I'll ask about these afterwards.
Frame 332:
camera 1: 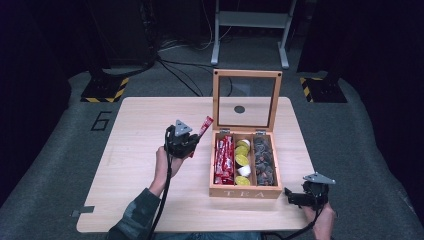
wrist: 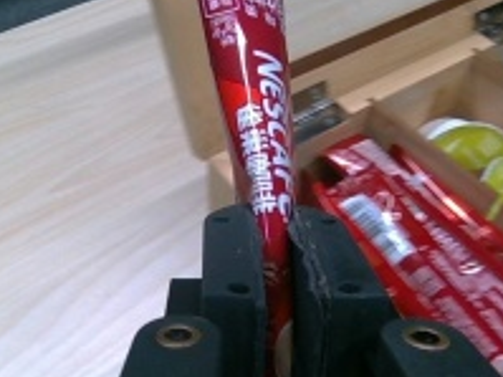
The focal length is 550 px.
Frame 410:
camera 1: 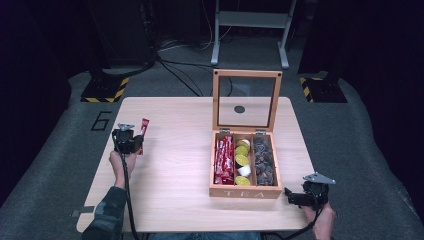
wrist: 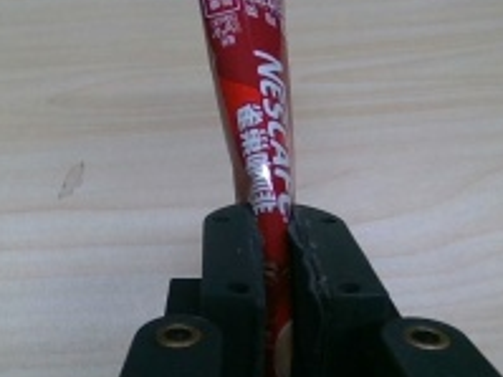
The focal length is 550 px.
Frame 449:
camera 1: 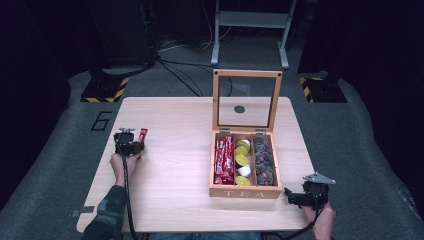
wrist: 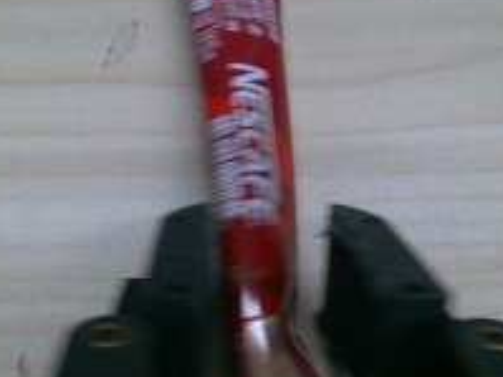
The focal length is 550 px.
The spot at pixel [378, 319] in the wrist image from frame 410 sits 78 mm from the camera.
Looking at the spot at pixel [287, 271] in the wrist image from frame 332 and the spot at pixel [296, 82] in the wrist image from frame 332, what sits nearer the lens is the spot at pixel [287, 271] in the wrist image from frame 332.
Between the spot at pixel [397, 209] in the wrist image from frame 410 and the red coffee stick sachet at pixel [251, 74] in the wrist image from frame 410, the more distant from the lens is the spot at pixel [397, 209] in the wrist image from frame 410.
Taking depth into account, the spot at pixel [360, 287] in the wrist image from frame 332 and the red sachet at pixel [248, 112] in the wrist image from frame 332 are 49 mm apart.
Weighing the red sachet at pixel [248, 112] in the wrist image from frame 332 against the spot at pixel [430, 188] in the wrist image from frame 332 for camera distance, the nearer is the red sachet at pixel [248, 112] in the wrist image from frame 332.
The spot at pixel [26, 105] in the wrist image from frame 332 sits 357 mm from the camera.
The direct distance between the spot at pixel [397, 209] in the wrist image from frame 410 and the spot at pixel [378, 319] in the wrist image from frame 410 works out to 124 mm.
